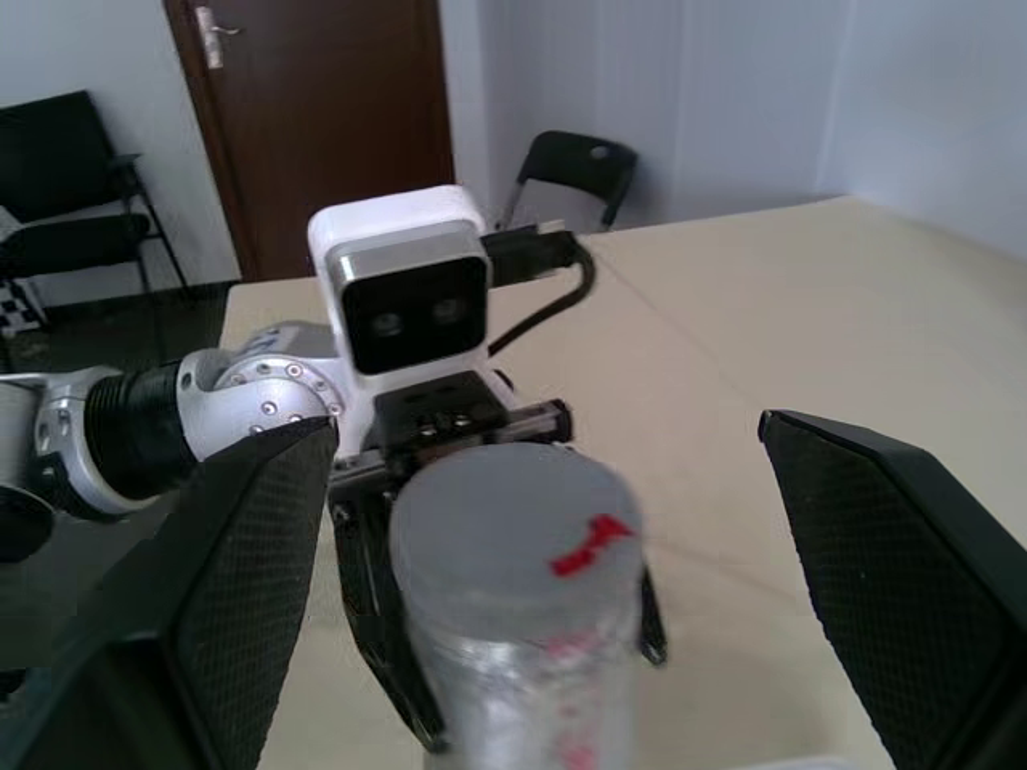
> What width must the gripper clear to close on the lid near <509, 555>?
4.4 cm
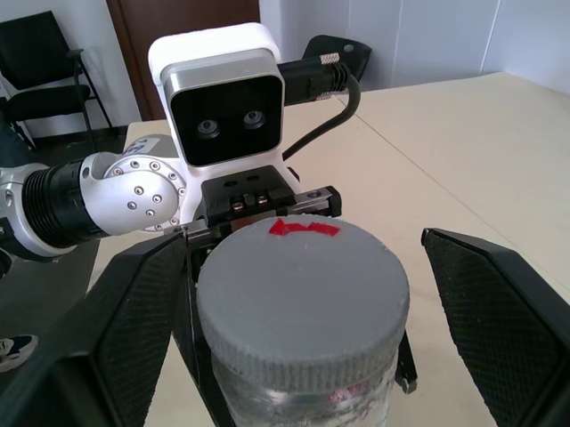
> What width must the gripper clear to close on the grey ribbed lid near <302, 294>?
4.4 cm
